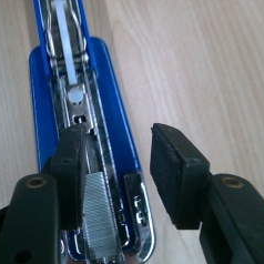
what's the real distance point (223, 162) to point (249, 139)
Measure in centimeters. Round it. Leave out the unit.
2
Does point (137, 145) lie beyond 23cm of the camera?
no
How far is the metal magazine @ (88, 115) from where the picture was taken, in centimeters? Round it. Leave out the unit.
12
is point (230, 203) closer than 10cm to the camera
yes
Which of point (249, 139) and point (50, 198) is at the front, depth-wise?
point (50, 198)
